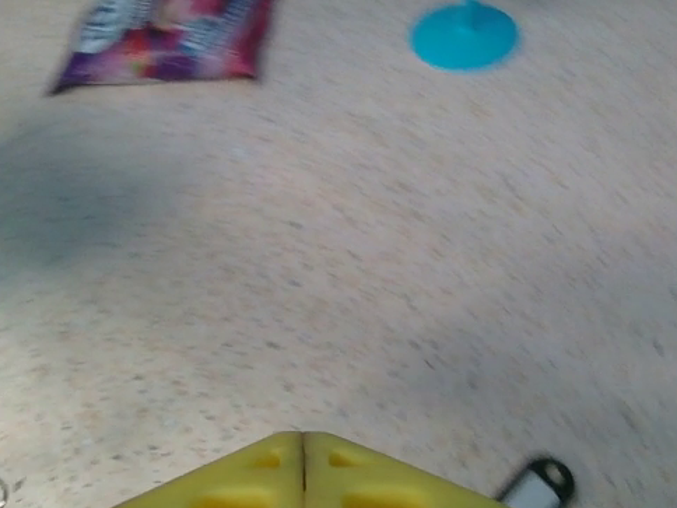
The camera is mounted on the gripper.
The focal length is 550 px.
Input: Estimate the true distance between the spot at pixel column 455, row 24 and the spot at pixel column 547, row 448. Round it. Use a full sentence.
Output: In the real scene, the spot at pixel column 455, row 24 and the spot at pixel column 547, row 448 are separated by 29 centimetres, point to point.
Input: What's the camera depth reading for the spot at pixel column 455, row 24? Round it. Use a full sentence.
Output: The estimated depth of the spot at pixel column 455, row 24 from the camera is 39 centimetres.
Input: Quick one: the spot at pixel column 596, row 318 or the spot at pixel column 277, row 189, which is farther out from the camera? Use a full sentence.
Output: For the spot at pixel column 277, row 189 versus the spot at pixel column 596, row 318, the deeper object is the spot at pixel column 277, row 189.
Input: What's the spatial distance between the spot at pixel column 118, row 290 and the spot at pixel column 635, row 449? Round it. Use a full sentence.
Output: Taking depth into account, the spot at pixel column 118, row 290 and the spot at pixel column 635, row 449 are 26 centimetres apart.
